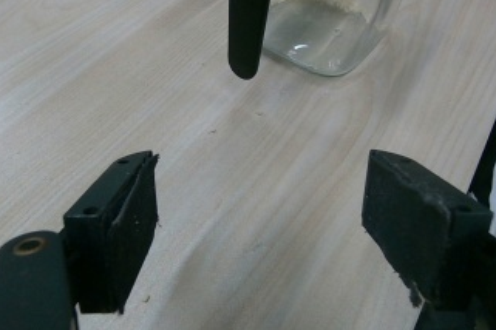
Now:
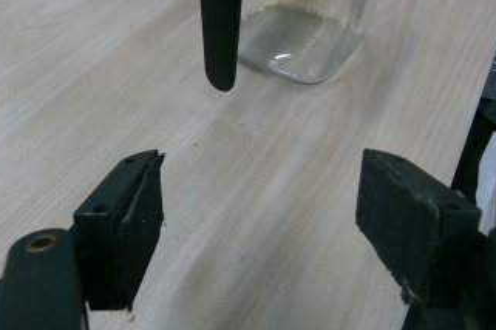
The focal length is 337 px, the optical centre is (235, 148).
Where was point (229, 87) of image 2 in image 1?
[252, 74]
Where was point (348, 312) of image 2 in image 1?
[363, 304]
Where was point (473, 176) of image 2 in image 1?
[488, 179]
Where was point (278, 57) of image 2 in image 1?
[297, 48]
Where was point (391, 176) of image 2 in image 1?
on the gripper
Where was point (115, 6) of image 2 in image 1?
out of view
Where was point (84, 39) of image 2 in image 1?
[104, 21]
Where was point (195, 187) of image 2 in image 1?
[212, 173]
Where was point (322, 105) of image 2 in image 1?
[342, 98]
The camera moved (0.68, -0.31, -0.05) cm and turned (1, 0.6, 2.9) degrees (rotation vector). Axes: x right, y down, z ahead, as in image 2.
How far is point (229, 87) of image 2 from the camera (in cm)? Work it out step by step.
In image 1: (252, 74)
Lens distortion: small
Corrected for the turn = (252, 74) rotated by (-1, -0.6, -2.9) degrees = (245, 79)
Shift in x = 245 - 229 = 16 px
Pixels from centre = 245 - 235 = 10 px
Depth = (focal length * move right - pixels from centre * move ahead) / shift = (337 * 0.68 - 10 * (-0.05)) / 16 = (229.16 - (-0.5)) / 16 = 229.66 / 16 = 14.4 cm
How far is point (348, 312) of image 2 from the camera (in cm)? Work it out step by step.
In image 1: (363, 304)
Lens distortion: small
Corrected for the turn = (363, 304) rotated by (-1, -0.6, -2.9) degrees = (368, 304)
Shift in x = 368 - 348 = 20 px
Pixels from centre = 368 - 235 = 133 px
Depth = (focal length * move right - pixels from centre * move ahead) / shift = (337 * 0.68 - 133 * (-0.05)) / 20 = (229.16 - (-6.65)) / 20 = 235.81 / 20 = 11.8 cm
